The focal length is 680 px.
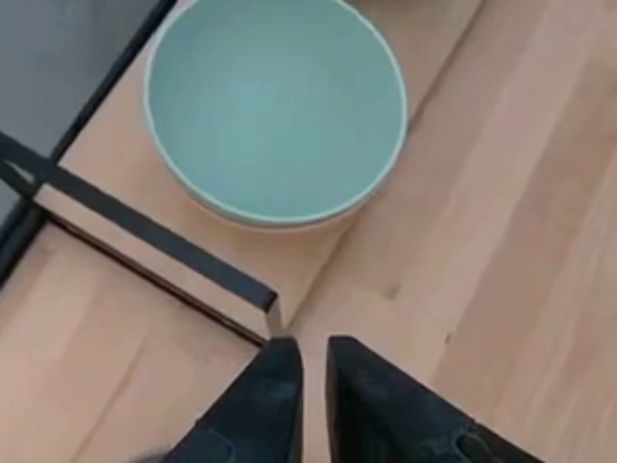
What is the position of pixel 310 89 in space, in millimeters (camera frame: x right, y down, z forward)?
(0, -90, 436)

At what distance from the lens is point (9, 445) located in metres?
0.45

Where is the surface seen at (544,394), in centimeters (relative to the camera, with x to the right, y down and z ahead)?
(16.1, 11.2, 47.7)

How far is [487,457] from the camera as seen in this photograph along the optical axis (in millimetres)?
66

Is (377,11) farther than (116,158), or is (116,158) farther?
(377,11)

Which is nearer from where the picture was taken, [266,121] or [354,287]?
[266,121]

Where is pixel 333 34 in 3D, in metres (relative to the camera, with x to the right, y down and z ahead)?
(0.014, -0.119, 0.417)

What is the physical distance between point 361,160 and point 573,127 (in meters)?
0.23

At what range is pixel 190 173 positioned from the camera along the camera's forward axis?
381mm

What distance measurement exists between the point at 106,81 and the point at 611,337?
41.7cm

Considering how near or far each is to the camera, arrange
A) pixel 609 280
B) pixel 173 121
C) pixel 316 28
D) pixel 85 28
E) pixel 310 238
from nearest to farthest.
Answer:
1. pixel 173 121
2. pixel 316 28
3. pixel 310 238
4. pixel 609 280
5. pixel 85 28

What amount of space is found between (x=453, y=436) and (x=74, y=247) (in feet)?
1.53

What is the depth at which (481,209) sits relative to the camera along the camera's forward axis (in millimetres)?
517

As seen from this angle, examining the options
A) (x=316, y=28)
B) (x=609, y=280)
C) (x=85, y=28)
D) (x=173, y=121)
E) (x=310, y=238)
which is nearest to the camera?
(x=173, y=121)

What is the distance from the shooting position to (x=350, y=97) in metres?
0.42

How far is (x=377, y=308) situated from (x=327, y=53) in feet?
0.60

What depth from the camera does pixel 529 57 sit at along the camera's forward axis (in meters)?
0.56

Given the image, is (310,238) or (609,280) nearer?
(310,238)

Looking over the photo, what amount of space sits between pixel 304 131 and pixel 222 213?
0.317 feet

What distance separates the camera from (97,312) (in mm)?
483

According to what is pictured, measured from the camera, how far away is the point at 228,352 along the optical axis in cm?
47.7

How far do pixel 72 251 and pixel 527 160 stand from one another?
349mm

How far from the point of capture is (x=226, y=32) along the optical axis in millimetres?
411
